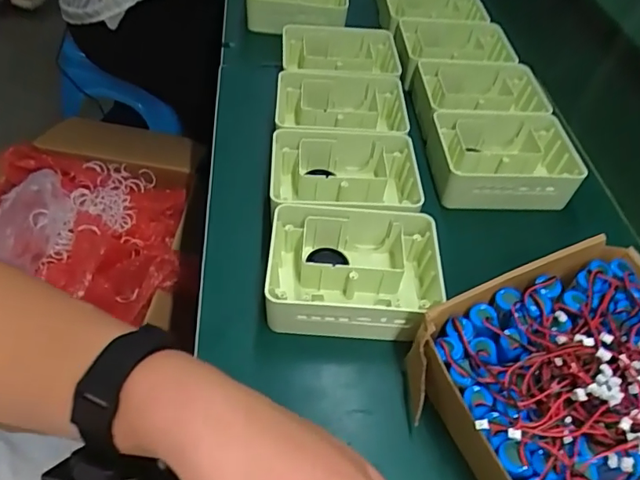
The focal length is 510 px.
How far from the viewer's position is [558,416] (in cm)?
30.7

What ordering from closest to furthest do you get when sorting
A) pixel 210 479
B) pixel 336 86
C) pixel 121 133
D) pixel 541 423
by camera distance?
pixel 210 479
pixel 541 423
pixel 336 86
pixel 121 133

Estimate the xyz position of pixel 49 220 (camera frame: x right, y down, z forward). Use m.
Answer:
(-0.501, -0.036, 0.945)

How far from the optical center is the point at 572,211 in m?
0.54

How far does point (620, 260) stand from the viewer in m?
0.40

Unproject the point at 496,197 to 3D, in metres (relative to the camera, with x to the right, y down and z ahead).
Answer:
(0.180, -0.043, 0.520)

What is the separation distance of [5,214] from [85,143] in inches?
15.35

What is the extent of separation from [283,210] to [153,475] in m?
0.24

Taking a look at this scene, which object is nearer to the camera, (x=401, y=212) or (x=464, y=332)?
(x=464, y=332)

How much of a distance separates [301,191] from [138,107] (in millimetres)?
841

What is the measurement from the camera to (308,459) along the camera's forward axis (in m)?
0.27

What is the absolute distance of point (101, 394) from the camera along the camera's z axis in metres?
0.27

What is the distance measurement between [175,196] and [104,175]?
14.7cm

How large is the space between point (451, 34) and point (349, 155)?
285 mm

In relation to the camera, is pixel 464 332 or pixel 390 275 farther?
pixel 390 275

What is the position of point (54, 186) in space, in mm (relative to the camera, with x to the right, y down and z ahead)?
(-516, -104, 993)

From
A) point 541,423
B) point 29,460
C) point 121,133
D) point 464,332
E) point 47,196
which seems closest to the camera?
point 541,423

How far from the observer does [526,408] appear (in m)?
0.32

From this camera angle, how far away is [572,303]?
0.37 metres

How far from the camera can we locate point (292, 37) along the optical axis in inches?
26.11

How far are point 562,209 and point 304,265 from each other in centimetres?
29.4

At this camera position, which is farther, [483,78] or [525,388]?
[483,78]

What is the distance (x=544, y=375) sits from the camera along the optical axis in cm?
32.7
